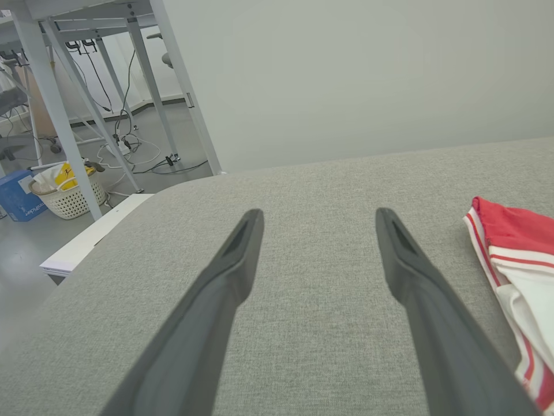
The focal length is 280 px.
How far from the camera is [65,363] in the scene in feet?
0.84

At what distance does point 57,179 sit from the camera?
130.8 cm

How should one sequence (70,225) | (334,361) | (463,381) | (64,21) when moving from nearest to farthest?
(463,381) → (334,361) → (64,21) → (70,225)

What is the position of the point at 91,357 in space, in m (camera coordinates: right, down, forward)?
(-0.157, 0.127, 0.253)

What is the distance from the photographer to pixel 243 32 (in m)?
0.58

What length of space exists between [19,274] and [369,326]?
1.42m

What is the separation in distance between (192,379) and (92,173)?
1.54 m

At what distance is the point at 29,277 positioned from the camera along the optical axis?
1.10m

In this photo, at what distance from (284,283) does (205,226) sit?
0.499ft

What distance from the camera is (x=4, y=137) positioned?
258.9 cm

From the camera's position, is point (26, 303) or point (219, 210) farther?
point (26, 303)

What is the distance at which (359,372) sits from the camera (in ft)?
0.61

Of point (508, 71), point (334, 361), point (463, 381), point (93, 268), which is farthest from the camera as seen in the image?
point (508, 71)

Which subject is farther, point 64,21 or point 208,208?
point 64,21

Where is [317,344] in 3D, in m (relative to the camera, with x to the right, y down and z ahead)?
(0.030, 0.100, 0.207)

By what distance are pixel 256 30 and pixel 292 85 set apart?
13.1 cm

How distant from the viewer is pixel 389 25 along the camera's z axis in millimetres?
514

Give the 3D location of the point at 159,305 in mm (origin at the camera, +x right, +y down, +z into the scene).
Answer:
(-110, 92, 280)

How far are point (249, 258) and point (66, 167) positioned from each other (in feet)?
5.19

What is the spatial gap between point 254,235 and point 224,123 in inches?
26.48

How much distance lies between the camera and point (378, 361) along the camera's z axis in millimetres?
186

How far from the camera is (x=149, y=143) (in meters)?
2.14

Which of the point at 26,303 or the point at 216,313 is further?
the point at 26,303
